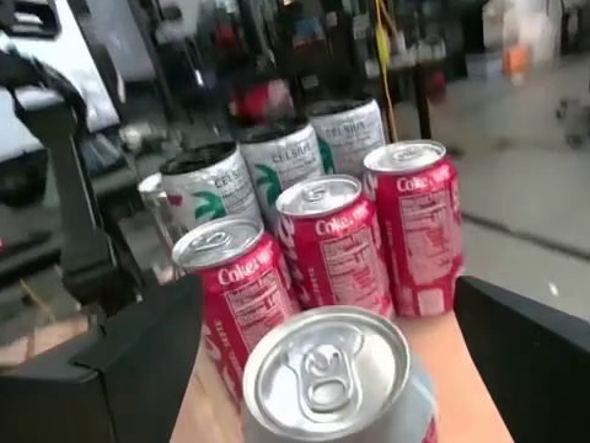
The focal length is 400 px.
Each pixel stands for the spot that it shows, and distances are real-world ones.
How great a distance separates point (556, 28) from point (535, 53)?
299 mm

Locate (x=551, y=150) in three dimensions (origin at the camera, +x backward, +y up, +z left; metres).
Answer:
(-2.589, 0.467, -1.692)

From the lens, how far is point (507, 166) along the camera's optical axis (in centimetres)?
253.8

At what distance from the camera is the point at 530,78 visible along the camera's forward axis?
4039 millimetres

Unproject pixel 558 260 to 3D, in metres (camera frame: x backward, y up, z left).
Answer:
(-1.683, -0.167, -1.132)

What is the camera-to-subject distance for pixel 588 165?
7.535ft

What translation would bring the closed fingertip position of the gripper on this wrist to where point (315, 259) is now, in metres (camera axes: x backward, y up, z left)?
(-0.122, -0.003, 0.000)

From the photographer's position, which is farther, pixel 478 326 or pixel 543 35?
pixel 543 35

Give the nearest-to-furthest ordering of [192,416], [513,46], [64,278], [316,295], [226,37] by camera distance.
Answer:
[316,295] → [192,416] → [64,278] → [226,37] → [513,46]

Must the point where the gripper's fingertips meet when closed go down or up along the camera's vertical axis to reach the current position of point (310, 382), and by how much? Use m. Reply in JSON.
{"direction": "down", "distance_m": 0.038}

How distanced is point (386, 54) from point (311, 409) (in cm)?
268.6

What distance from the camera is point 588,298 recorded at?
1468 mm

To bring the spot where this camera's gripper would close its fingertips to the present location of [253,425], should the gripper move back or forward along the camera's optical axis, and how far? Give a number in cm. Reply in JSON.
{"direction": "forward", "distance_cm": 2.8}

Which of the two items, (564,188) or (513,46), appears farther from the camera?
(513,46)

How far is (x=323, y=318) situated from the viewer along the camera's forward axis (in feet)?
0.534

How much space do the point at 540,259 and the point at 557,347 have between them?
6.410 feet

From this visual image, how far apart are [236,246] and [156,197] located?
0.269 ft

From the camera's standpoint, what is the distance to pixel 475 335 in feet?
0.311

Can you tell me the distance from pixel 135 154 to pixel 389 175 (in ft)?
2.972

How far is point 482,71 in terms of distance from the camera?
158.44 inches

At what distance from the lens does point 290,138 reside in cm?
26.6

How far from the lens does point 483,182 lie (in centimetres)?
244.2

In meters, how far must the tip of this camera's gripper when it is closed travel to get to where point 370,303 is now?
0.149

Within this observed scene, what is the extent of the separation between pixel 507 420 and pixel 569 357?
2.6 cm

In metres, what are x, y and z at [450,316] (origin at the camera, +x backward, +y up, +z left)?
(-0.290, -0.070, -0.114)

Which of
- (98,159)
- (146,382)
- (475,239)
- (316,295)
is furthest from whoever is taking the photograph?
(475,239)
